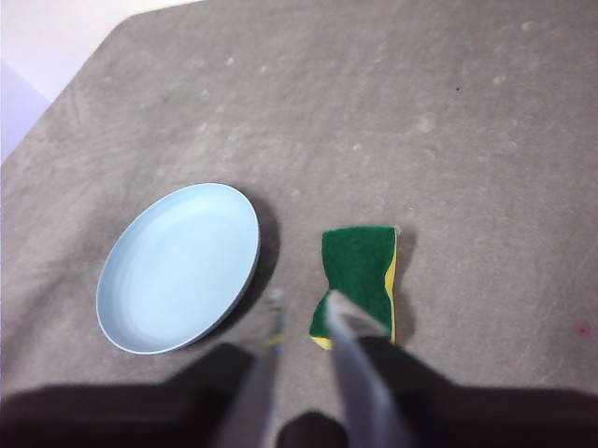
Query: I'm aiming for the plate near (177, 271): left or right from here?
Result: Left.
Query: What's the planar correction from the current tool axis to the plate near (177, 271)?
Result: Left 0.142 meters; down 0.147 meters.
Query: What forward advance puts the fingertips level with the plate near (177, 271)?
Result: Around 0.302 meters.
